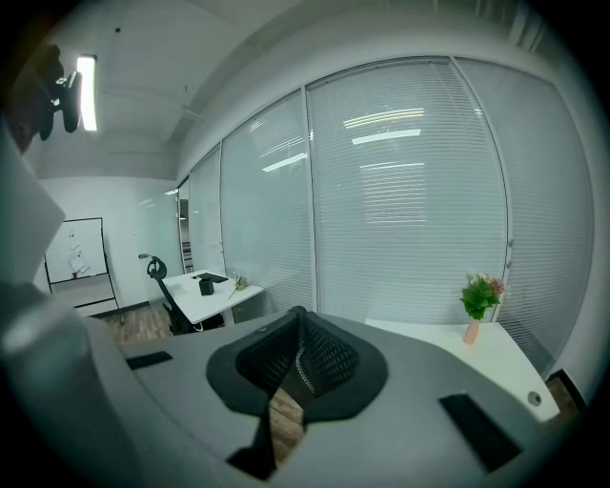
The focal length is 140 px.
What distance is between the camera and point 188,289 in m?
1.17

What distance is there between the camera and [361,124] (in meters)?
0.69

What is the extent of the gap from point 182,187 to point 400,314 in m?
4.15

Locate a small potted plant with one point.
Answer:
(479, 299)

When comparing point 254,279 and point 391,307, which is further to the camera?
point 254,279

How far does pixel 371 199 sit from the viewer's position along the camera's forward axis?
2.402ft

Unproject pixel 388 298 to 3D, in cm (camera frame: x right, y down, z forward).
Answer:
(47.1, 31.4, 72.0)

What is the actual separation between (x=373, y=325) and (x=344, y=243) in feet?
1.64

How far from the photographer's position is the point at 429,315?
1.958 ft

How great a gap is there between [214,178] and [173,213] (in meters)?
2.28

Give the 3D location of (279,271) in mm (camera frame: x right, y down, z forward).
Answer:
(-201, 220, 1116)

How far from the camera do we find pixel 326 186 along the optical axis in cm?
85.5

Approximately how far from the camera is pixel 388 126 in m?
0.62

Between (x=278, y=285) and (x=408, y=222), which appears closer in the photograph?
(x=408, y=222)

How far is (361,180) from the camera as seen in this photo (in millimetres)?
746

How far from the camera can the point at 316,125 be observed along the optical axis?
83.6 cm

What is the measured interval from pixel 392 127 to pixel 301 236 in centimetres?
88.8

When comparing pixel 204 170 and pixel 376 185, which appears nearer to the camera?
pixel 376 185
